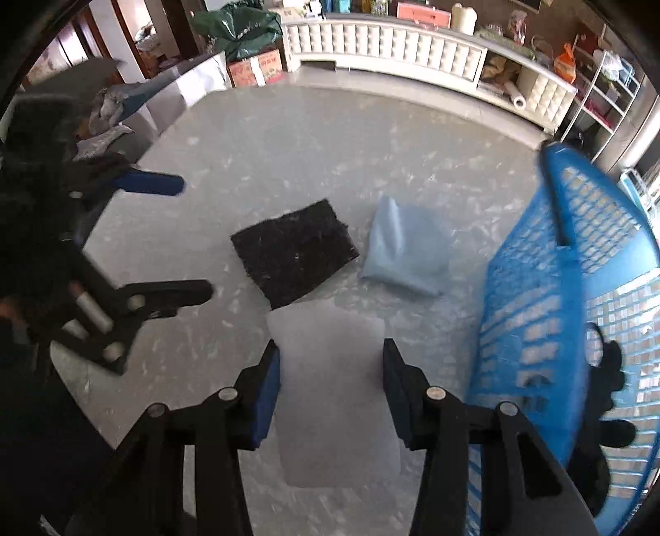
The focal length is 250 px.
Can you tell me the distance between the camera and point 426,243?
0.204 meters

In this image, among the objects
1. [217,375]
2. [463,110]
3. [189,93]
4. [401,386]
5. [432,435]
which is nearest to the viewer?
[432,435]

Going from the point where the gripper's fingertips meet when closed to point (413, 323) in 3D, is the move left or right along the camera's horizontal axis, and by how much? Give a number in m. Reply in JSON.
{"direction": "right", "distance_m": 0.061}

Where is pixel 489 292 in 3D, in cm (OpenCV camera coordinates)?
(13.1, 0.9, 18.0)

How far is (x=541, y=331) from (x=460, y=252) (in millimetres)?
123

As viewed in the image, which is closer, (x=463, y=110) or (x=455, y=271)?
(x=455, y=271)

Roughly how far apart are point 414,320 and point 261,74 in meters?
1.546

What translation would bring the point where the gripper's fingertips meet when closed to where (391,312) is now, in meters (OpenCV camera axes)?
(0.044, -0.013, 0.058)

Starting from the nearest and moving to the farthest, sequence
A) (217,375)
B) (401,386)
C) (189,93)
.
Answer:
1. (401,386)
2. (217,375)
3. (189,93)

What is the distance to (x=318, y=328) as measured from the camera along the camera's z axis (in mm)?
117

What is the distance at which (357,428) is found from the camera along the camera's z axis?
0.337 ft

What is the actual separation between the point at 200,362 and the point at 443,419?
7.41 inches

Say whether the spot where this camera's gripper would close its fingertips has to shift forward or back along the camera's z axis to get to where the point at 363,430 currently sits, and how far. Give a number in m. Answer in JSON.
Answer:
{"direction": "back", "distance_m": 0.027}

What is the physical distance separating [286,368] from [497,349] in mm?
133

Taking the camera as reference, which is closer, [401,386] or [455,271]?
[401,386]

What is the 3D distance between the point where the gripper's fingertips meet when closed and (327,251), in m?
0.087

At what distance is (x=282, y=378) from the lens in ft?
0.366

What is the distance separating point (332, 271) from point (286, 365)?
3.63 inches

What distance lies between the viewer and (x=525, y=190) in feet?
0.761

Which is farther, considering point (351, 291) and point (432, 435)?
point (351, 291)

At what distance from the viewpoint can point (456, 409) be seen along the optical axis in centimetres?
6.5

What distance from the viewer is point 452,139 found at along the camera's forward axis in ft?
0.862

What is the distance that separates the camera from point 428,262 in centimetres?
19.7

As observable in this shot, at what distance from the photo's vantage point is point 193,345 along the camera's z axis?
187mm

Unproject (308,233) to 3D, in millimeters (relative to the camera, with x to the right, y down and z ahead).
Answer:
(-19, -38, 198)

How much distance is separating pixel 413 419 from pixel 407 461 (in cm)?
12.0

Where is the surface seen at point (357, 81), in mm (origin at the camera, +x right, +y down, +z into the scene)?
(142, -1091, 1053)
